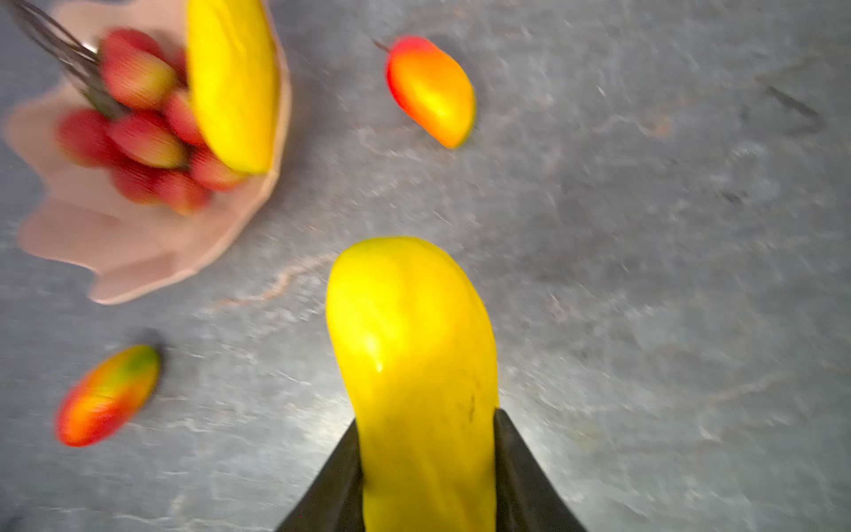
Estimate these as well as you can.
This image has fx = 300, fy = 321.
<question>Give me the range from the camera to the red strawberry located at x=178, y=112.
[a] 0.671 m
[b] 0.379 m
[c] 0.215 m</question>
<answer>c</answer>
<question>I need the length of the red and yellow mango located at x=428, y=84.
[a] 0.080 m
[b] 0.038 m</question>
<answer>a</answer>
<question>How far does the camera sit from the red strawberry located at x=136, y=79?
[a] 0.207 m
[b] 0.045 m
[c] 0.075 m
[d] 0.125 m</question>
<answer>a</answer>
